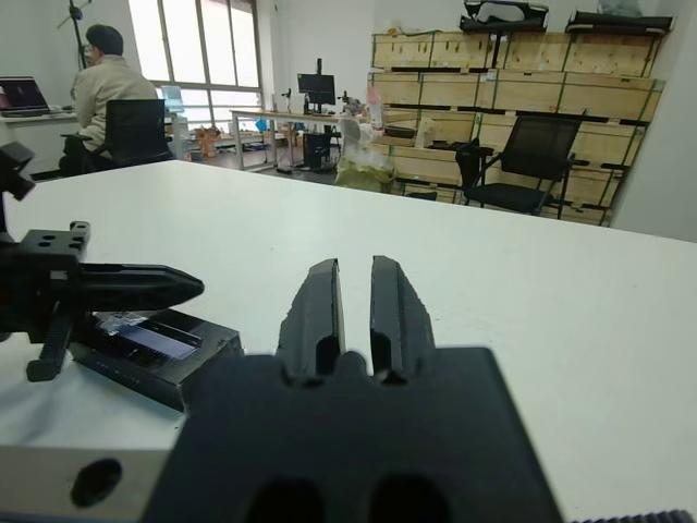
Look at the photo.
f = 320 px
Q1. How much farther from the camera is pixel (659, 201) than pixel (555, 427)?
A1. Relative to pixel (555, 427), pixel (659, 201) is further back by 175.4 cm.

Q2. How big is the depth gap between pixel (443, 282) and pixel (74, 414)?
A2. The depth of pixel (443, 282) minus the depth of pixel (74, 414) comes out to 17.0 cm.

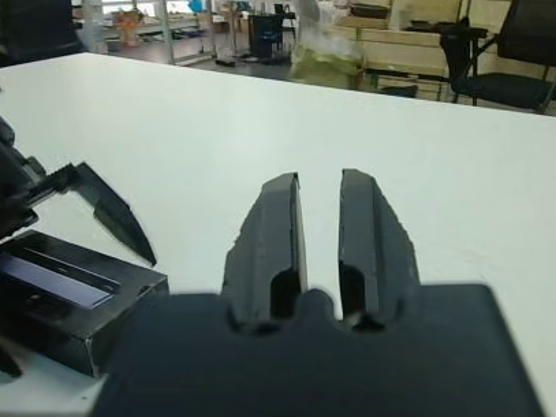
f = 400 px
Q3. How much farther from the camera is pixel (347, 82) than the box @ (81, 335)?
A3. Relative to the box @ (81, 335), pixel (347, 82) is further back by 228.6 cm.

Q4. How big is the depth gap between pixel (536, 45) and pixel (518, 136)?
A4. The depth of pixel (536, 45) minus the depth of pixel (518, 136) comes out to 147.3 cm.

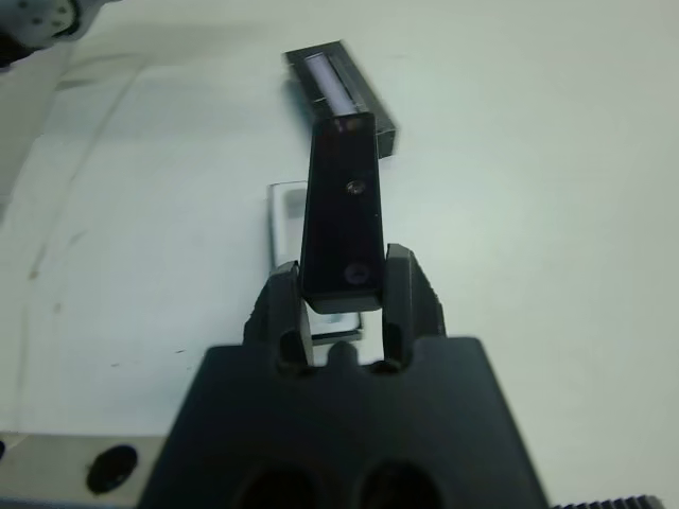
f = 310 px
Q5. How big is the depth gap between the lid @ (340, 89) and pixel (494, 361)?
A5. The depth of the lid @ (340, 89) minus the depth of pixel (494, 361) comes out to 5.6 cm.

